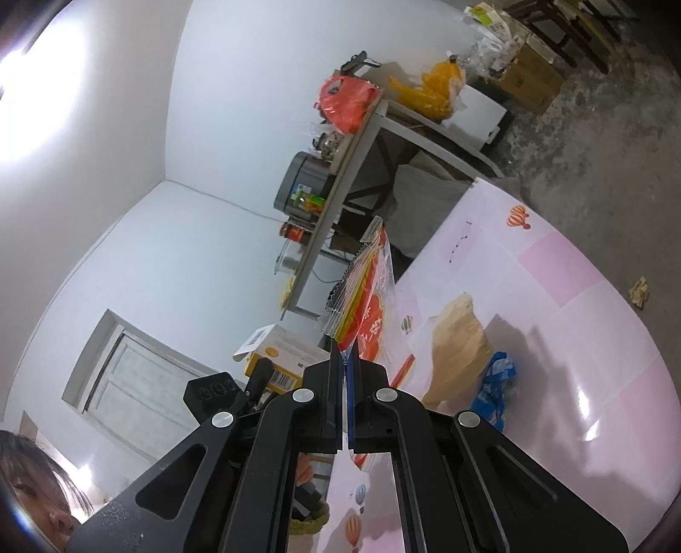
The surface at (407, 258) sits 4.6 ft from the camera.
The picture puts the surface at (134, 185) at a depth of 6.4 ft.
The surface at (565, 292) appears at a camera distance of 0.6 ft.
The estimated depth of the surface at (175, 251) from the camera is 6.4 ft.
The distance from the camera to the surface at (436, 235) is 1.8 ft.
Relative to the camera, the surface at (298, 217) sits at a depth of 3.4 ft.
